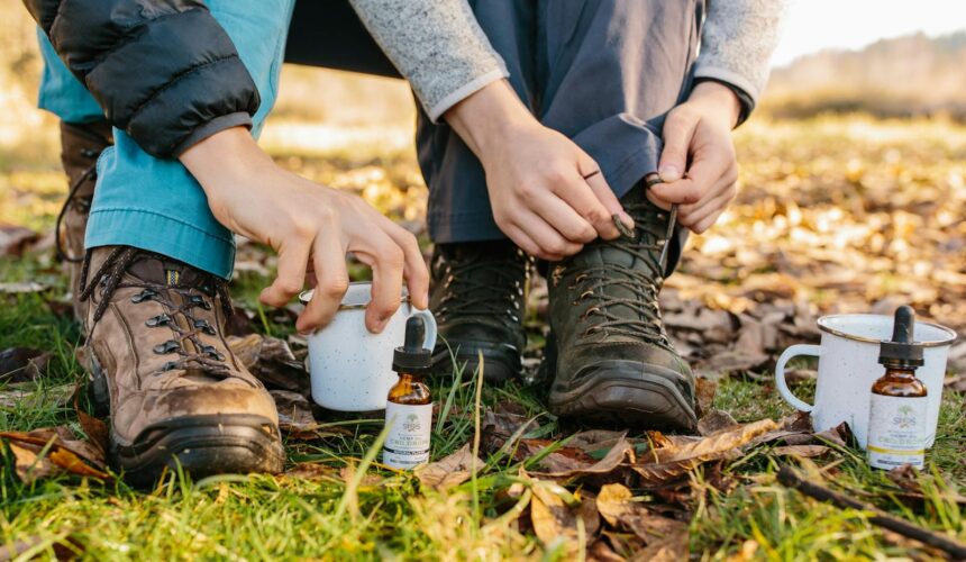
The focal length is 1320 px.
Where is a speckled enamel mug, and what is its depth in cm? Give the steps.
Location: (863, 370)
Edge pixels: (777, 386), (948, 354)
Size in pixels = sqrt((948 - 777)**2 + (386 - 354)**2) = 174 px
Physical size ~ 11.3 cm
Depth = focal length * physical size / size in pixels = 1320 * 11.3 / 174 = 85.7 cm
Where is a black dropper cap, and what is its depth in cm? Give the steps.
Location: (902, 343)
Edge pixels: (899, 368), (907, 306)
Size in pixels = sqrt((907 - 899)**2 + (368 - 306)**2) = 63 px
Physical size ~ 3.8 cm
Depth = focal length * physical size / size in pixels = 1320 * 3.8 / 63 = 79.6 cm
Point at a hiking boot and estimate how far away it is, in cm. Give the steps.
Location: (617, 331)
Edge pixels: (623, 425), (626, 196)
Size in pixels = sqrt((626 - 623)**2 + (425 - 196)**2) = 229 px
Physical size ~ 15.7 cm
Depth = focal length * physical size / size in pixels = 1320 * 15.7 / 229 = 90.5 cm
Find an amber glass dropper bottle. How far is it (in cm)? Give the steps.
Location: (899, 400)
Edge pixels: (893, 468), (904, 306)
Size in pixels = sqrt((904 - 893)**2 + (468 - 306)**2) = 162 px
Physical size ~ 9.8 cm
Depth = focal length * physical size / size in pixels = 1320 * 9.8 / 162 = 79.9 cm
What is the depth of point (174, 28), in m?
0.805
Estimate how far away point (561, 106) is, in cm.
97.1
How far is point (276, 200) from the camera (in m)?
0.790
